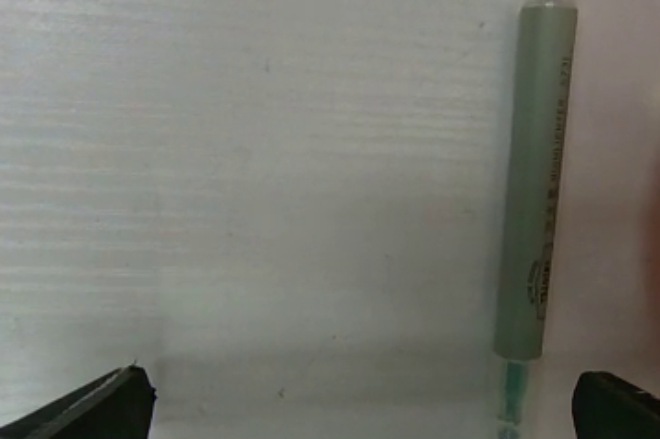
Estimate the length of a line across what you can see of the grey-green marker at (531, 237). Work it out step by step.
True span ~ 1.1 cm
Edge pixels: (504, 235), (552, 239)
Span in the image = sqrt((552 - 504)**2 + (239 - 235)**2) = 48 px
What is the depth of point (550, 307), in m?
0.170
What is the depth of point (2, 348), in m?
0.152
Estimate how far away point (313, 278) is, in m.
0.159
